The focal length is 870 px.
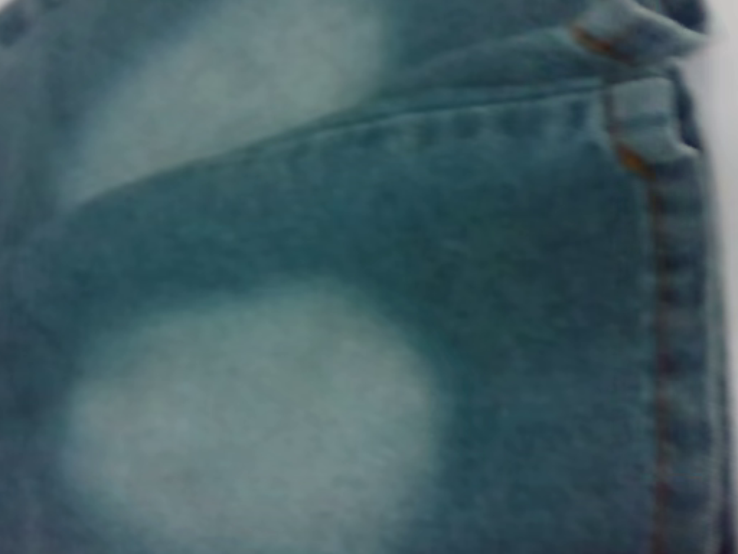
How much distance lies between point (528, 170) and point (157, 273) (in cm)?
13.9

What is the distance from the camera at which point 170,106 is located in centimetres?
33.9

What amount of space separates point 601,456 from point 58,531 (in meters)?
0.216

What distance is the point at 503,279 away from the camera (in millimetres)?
240

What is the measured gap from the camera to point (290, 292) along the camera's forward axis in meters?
0.281

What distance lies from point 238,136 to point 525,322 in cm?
13.4

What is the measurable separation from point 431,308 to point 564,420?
50mm

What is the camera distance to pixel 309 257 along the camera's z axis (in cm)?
27.6

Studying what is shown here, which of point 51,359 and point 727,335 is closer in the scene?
point 727,335

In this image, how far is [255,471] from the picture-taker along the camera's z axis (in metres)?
0.279

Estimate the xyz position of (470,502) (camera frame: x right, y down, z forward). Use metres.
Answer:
(0.027, 0.060, 0.235)

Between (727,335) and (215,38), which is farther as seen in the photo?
(215,38)

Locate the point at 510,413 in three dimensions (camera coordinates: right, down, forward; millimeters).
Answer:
(37, 36, 232)

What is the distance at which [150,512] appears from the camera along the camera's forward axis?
302 mm

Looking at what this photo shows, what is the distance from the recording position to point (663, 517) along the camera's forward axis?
20.8 cm

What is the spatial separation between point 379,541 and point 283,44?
6.76 inches

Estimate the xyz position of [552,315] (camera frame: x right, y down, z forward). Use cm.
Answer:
(4.8, 1.0, 23.1)

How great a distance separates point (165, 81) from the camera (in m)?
0.344

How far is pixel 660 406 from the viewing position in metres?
0.212

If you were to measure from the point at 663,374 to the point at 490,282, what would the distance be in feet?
0.169

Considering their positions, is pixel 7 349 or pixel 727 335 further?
pixel 7 349
